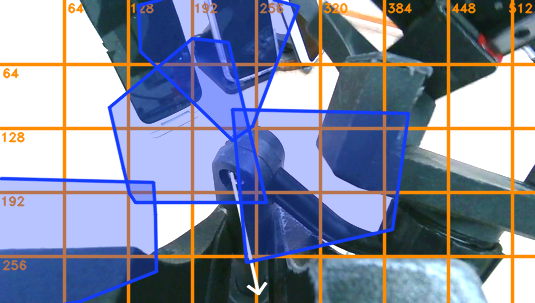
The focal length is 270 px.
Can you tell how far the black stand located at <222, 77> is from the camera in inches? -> 13.1
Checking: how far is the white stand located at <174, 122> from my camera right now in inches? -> 11.0
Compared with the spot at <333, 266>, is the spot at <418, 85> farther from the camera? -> Yes.
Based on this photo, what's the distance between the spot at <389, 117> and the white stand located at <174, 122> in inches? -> 9.3
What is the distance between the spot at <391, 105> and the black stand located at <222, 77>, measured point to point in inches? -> 10.9
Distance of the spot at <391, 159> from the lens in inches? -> 3.3
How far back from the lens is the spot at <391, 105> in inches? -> 3.5
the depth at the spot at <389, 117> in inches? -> 3.5
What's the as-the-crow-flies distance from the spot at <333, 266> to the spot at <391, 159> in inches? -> 2.4
